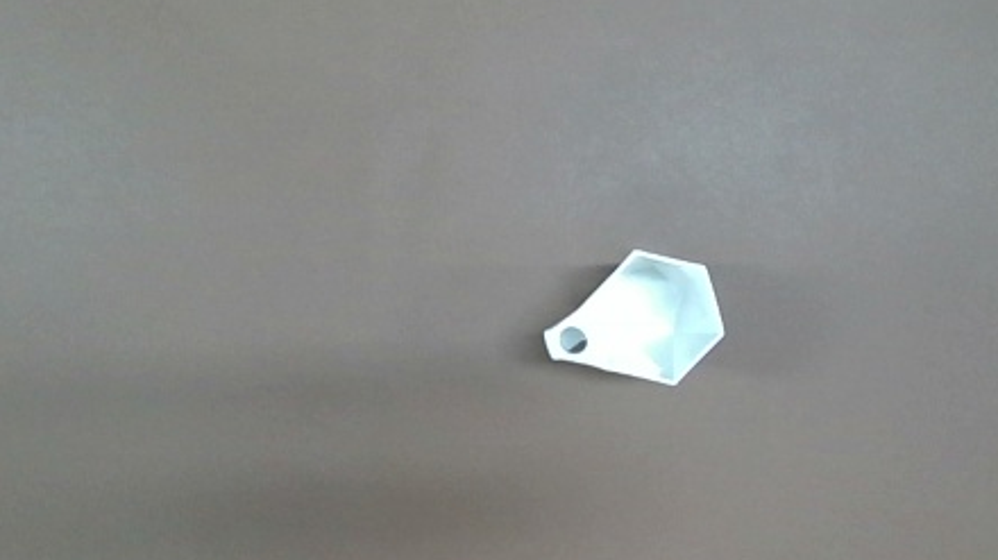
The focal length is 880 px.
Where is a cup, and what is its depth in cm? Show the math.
Location: (640, 325)
Edges: (584, 302), (724, 334)
Apparent size = √((724 - 584)² + (334 - 302)²) = 144 px
Real size ≈ 9.8 cm
Depth = focal length × real size / apparent size = 880 × 9.8 / 144 = 59.9 cm
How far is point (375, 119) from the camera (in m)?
0.619
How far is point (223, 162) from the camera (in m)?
0.624
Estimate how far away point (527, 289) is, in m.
0.638
